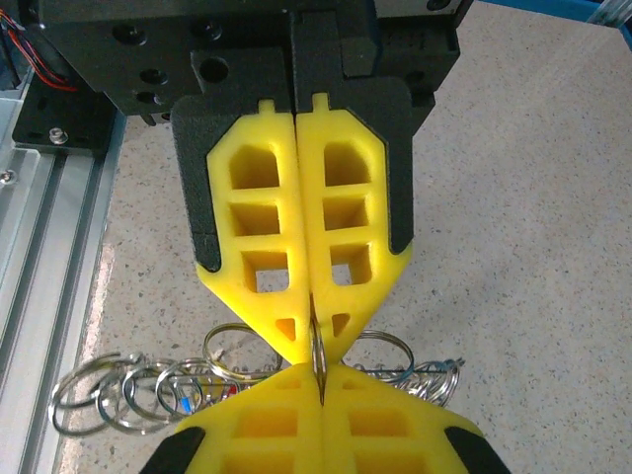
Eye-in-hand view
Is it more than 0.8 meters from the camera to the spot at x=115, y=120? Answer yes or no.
No

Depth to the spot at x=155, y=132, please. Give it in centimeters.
About 35.3 centimeters

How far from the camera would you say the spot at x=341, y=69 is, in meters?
About 0.084 meters

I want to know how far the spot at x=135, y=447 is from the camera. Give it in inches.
About 9.8 inches

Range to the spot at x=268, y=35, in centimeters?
About 8.5 centimeters

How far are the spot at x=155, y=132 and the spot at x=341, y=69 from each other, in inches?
About 12.4 inches

